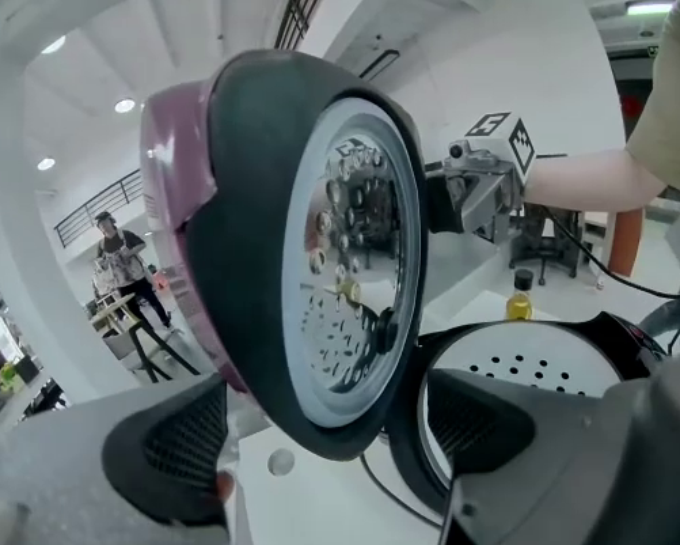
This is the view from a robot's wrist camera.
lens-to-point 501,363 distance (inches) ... 9
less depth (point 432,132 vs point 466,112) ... point 466,112
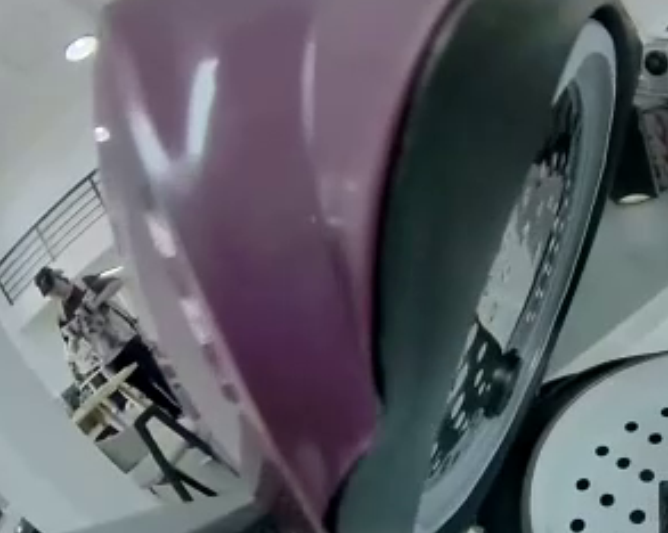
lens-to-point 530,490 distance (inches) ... 7
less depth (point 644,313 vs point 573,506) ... point 573,506
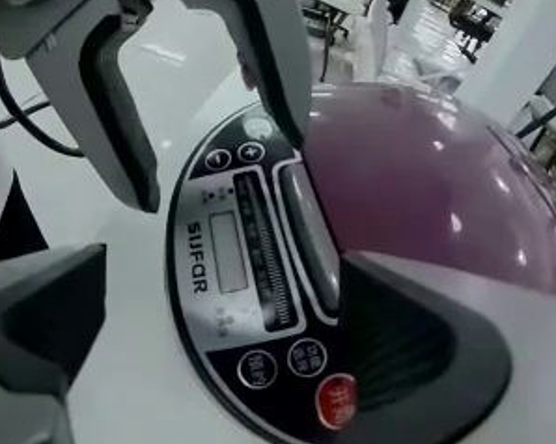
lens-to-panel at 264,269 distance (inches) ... 5
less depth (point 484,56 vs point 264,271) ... point 264,271
